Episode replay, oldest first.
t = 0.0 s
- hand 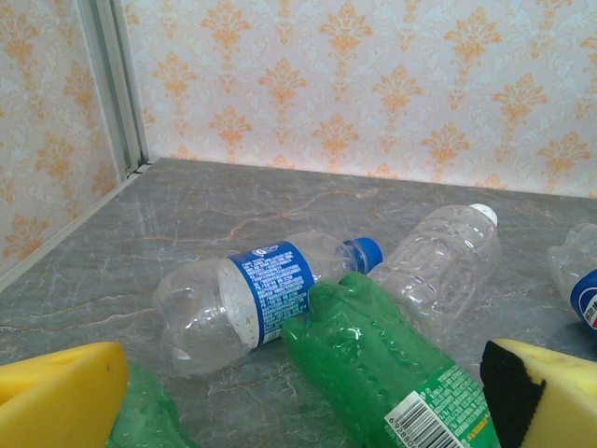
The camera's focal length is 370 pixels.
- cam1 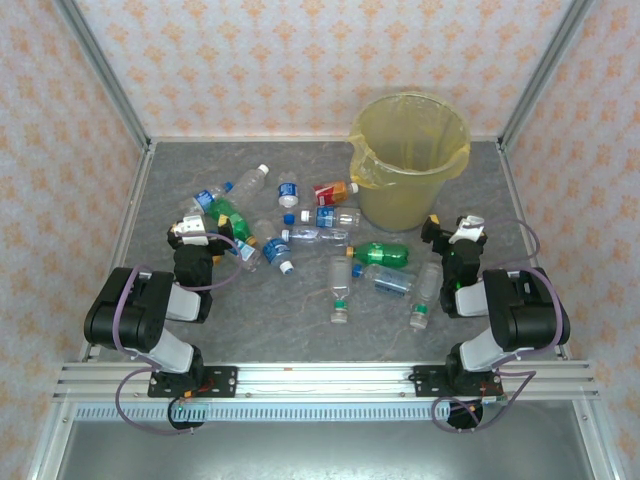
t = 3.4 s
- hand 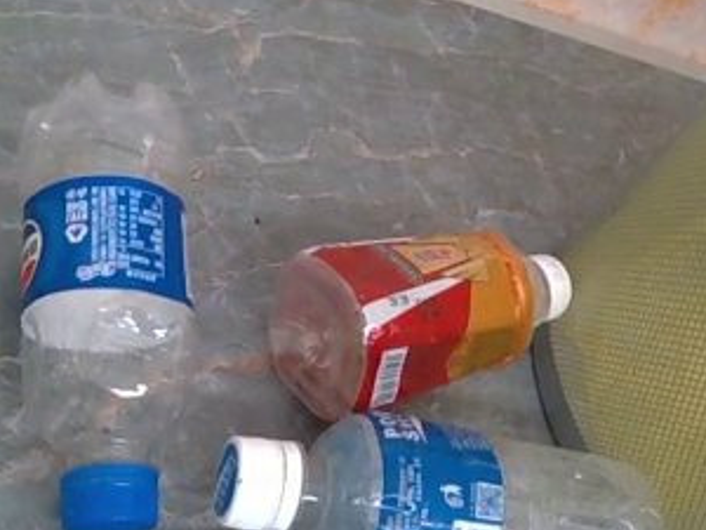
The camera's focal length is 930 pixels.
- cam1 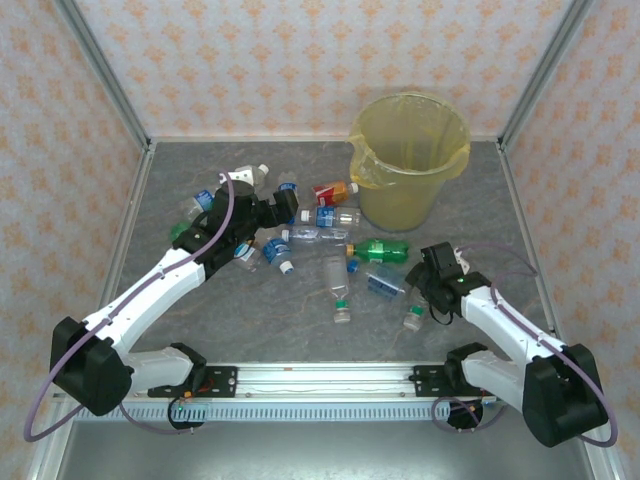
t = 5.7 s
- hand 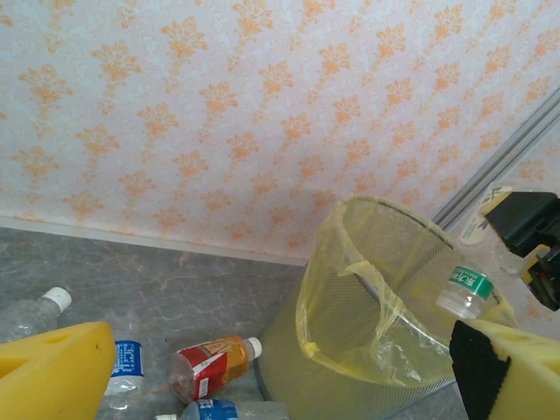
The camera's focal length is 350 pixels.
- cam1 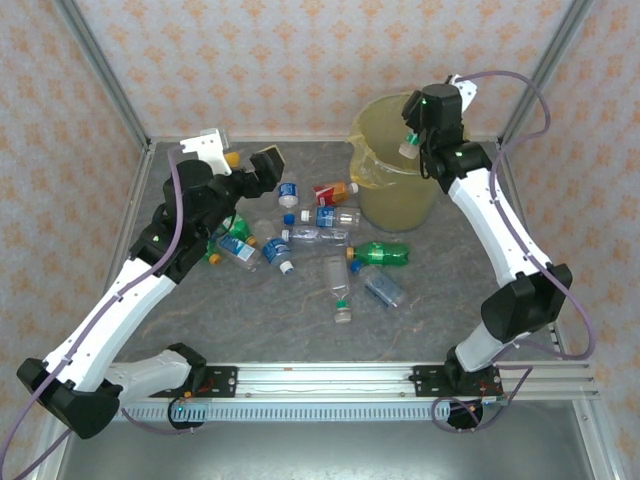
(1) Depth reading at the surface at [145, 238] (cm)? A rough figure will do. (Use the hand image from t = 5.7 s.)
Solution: Approximately 64 cm.
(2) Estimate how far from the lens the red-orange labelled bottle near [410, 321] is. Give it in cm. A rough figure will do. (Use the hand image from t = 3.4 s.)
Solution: About 33 cm.
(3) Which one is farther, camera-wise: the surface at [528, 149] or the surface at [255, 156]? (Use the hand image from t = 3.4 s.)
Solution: I think the surface at [528, 149].
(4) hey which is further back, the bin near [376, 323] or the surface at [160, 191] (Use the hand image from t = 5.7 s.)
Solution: The surface at [160, 191] is further.
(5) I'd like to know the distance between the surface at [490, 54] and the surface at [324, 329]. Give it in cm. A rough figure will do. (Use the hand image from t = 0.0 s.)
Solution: It comes to 40 cm.
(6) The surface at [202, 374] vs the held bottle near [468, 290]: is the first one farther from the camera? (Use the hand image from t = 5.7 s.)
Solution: yep
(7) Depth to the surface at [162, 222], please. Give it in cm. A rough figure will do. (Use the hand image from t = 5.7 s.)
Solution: It's 64 cm away.
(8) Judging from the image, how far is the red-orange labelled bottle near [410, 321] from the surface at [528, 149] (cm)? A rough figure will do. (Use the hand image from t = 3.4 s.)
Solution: Just about 21 cm.
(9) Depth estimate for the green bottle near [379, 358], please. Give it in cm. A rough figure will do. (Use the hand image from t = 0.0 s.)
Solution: 16 cm.
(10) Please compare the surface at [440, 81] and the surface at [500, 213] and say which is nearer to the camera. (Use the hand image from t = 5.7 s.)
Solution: The surface at [500, 213] is the nearer one.
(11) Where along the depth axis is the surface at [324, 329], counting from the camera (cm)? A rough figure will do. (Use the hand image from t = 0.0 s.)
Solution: Estimated at 17 cm.
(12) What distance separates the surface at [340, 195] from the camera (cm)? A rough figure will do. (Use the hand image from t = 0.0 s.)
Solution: I'd estimate 42 cm.
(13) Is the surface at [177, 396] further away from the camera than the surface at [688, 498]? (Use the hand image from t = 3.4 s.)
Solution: nope
